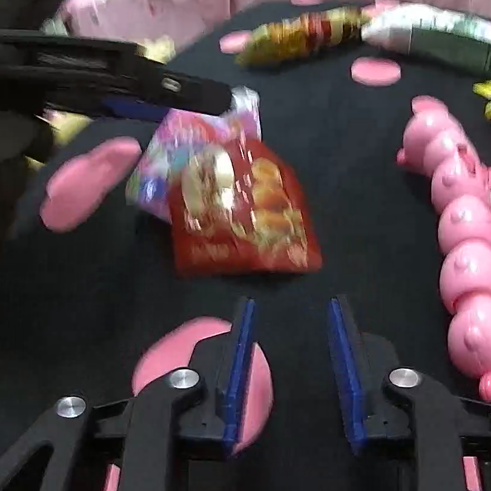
In the real scene, the pink caterpillar toy near x=486, y=339 and the red packet near x=240, y=216 are separated by 0.115 metres, point to point.
The physical width of the red packet near x=240, y=216 comes out to 0.065 metres.
In this photo, of the red packet near x=240, y=216 and the pink caterpillar toy, the more distant one is the red packet.
